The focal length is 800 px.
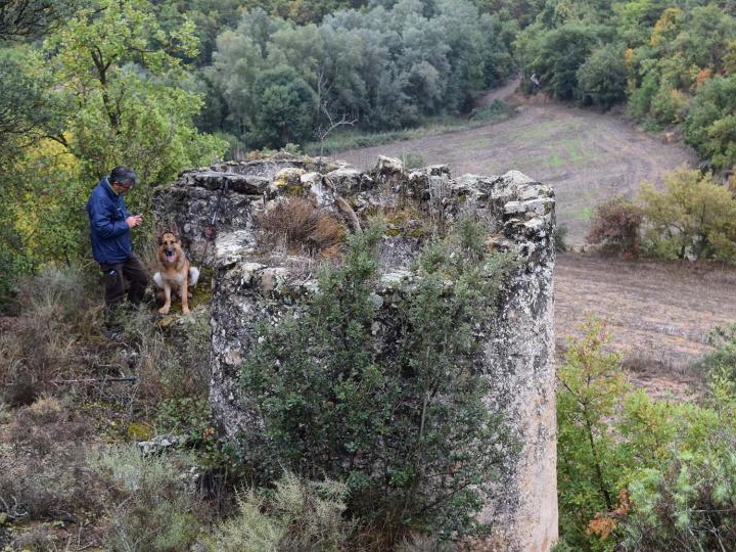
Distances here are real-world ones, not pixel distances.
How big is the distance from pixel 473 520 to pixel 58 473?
312 centimetres

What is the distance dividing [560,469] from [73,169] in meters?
7.41

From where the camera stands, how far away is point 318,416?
5.47 metres

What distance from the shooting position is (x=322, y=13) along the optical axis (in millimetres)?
77468

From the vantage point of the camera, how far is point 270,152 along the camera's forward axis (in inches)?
522

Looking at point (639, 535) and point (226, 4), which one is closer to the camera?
point (639, 535)

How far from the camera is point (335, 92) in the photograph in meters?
54.6

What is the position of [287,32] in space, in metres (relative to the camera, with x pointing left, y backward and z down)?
(5.81, -57.45, -17.64)

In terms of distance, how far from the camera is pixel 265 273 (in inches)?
238

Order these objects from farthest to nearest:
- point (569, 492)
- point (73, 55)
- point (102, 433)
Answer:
1. point (73, 55)
2. point (569, 492)
3. point (102, 433)

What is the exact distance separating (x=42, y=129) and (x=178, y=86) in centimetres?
437

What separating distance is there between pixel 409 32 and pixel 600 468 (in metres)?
55.9

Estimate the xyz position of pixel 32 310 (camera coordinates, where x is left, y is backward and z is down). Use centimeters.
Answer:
(382, -895, 39)

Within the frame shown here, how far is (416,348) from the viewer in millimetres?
5570

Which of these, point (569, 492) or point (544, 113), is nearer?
point (569, 492)

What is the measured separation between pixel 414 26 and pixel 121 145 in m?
55.5

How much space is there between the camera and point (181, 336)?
332 inches

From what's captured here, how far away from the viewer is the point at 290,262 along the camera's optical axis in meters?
6.48

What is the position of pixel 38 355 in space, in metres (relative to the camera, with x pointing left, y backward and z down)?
(3.27, -7.81, 0.79)

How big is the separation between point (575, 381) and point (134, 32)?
28.9ft

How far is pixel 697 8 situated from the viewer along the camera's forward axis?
60.7 meters

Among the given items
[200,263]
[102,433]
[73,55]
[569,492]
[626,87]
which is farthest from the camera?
[626,87]

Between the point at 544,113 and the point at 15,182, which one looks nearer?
the point at 15,182
